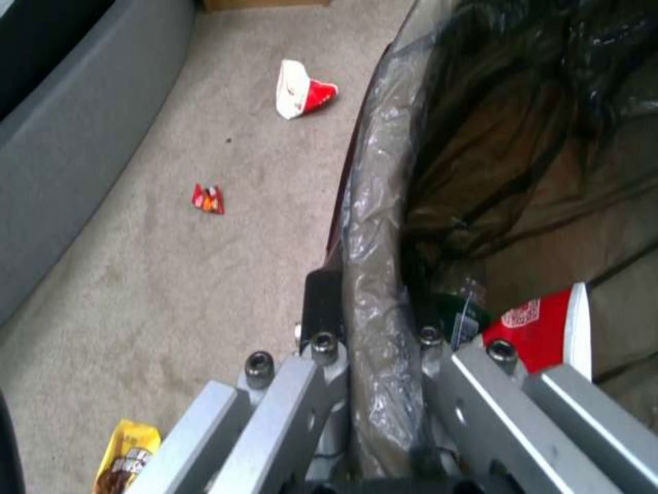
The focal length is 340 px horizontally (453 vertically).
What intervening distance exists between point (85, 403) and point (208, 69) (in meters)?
0.729

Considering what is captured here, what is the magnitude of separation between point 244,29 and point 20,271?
77.5cm

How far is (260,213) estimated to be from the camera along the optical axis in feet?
2.318

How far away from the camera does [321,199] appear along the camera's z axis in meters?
0.702

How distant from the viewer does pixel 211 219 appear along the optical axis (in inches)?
28.00

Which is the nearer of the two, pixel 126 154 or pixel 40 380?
pixel 40 380

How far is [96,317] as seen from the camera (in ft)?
1.990

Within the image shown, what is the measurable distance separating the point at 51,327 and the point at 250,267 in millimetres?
366

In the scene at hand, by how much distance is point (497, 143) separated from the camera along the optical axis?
211 millimetres

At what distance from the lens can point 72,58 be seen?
64.5cm

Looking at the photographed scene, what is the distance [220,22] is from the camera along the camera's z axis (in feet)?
3.589

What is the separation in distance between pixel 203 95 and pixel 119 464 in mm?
706

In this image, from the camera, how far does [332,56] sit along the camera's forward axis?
3.073 feet

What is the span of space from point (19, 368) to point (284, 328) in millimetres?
459

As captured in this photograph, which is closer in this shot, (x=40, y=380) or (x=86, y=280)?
(x=40, y=380)

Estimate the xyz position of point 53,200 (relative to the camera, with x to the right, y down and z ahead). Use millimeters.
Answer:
(-531, -73, 636)

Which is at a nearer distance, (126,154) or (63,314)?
(63,314)

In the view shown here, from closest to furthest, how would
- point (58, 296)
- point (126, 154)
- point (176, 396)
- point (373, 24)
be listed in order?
point (176, 396) < point (58, 296) < point (126, 154) < point (373, 24)

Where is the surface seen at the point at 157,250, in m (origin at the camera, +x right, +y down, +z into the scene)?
(-0.350, -0.001, 0.679)

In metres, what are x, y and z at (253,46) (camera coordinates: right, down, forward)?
(-0.229, -0.462, 1.006)

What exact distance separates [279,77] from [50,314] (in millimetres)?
615

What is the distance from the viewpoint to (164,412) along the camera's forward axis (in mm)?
533

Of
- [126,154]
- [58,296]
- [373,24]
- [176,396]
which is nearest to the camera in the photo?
[176,396]
